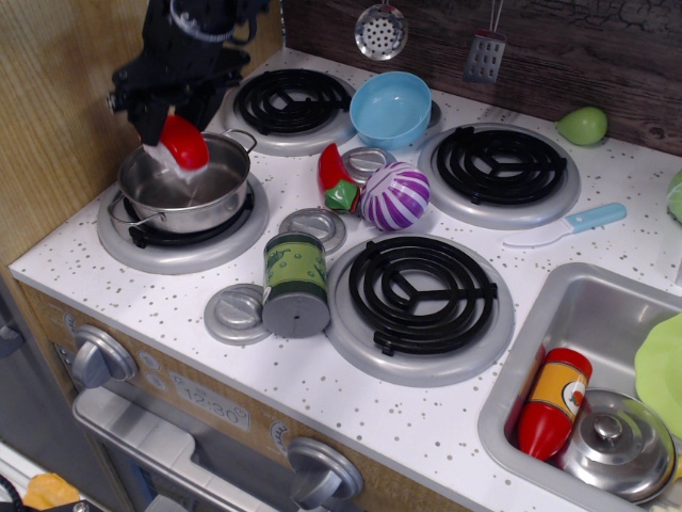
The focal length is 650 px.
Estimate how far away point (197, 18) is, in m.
0.386
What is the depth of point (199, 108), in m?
0.466
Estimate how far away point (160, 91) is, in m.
0.432
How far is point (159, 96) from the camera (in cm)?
42.4
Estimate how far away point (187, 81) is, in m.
0.422
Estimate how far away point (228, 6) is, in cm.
37.9
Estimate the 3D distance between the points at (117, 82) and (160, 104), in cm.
3.3
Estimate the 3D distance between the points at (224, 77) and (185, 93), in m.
0.034
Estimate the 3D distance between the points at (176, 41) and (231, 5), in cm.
4.5
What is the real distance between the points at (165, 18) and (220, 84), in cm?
6.3
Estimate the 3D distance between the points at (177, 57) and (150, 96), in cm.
3.3
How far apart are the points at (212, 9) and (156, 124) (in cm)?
9.8
